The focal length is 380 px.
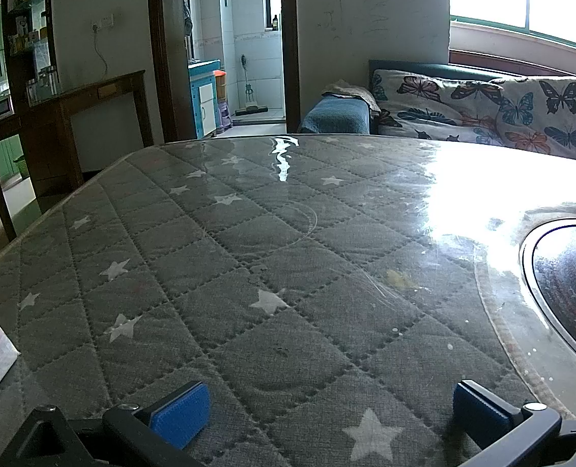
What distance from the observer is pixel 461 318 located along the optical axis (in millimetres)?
196

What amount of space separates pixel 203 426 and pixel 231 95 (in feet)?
14.040

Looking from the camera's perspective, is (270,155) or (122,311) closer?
(122,311)

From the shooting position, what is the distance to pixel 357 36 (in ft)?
5.979

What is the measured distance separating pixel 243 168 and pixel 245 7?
4279 millimetres

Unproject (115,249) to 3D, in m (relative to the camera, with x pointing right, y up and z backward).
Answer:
(-0.149, -0.009, -0.305)

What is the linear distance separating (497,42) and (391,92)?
45.75 inches

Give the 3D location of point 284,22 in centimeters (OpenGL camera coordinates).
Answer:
(-5.0, 116.8, -186.2)

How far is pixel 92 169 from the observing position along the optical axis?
7.985ft

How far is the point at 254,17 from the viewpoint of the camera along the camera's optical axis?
3848mm

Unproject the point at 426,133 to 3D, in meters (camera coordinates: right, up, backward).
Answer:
(0.593, 0.458, -1.569)

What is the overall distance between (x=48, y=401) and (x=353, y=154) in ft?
1.353

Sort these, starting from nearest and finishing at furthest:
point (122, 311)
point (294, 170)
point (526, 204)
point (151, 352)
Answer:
point (151, 352)
point (122, 311)
point (526, 204)
point (294, 170)

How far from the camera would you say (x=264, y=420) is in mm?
152

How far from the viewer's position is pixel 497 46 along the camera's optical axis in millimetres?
2071

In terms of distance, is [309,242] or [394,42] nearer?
[309,242]

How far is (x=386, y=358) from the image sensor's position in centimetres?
17.6

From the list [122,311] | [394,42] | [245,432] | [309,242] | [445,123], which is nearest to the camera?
[245,432]

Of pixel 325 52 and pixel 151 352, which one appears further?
pixel 325 52

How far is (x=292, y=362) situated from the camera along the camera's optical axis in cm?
18.0

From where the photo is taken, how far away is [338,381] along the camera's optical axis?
0.547 ft

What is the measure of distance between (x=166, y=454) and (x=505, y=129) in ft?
6.178

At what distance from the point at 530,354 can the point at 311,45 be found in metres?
2.051
